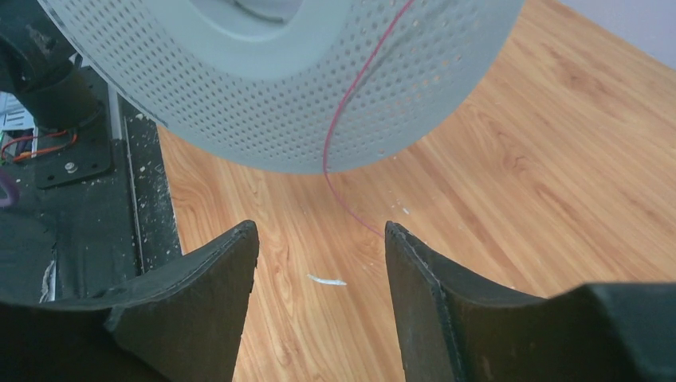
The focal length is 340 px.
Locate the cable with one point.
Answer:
(325, 152)

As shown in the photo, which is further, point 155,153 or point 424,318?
point 155,153

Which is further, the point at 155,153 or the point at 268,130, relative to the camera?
the point at 155,153

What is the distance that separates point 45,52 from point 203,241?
221 millimetres

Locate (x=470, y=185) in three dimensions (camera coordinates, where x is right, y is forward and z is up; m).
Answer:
(0.145, 0.362, 0.004)

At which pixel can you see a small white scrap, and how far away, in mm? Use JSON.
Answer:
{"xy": [327, 281], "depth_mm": 296}

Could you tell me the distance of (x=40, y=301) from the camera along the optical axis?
273mm

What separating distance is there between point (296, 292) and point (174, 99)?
18.5cm

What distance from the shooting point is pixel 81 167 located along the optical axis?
0.35 metres

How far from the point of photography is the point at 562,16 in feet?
1.91

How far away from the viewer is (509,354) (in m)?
0.05

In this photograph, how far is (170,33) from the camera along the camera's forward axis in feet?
0.47

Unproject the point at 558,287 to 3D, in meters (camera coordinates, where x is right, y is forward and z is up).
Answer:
(0.196, 0.297, -0.087)

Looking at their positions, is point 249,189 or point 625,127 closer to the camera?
point 249,189

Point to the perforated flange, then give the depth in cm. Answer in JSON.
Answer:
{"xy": [279, 87], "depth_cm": 15.0}

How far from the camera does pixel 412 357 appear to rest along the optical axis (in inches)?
3.88

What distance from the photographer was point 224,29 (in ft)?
0.46

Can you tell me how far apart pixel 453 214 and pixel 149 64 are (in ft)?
0.94

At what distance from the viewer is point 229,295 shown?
10.7 centimetres

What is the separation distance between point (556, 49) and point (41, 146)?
0.70 metres
